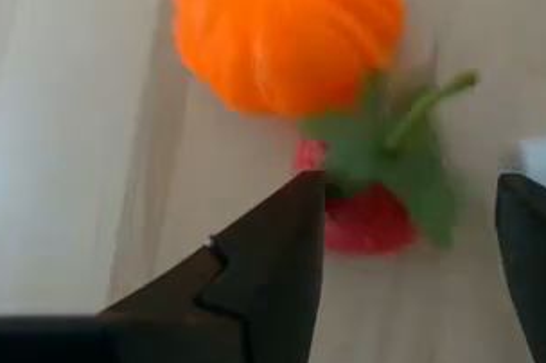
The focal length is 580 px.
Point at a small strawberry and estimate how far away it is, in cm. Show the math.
Position in the image: (372, 142)
Opposite edges: (385, 93), (391, 251)
Size in the image = √((391 - 385)² + (251 - 93)²) = 158 px
Actual size ≈ 3.6 cm
Distance = focal length × actual size / size in the image = 580 × 3.6 / 158 = 13.2 cm
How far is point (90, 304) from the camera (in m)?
0.143
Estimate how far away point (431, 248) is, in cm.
13.3
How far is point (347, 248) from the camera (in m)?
0.132
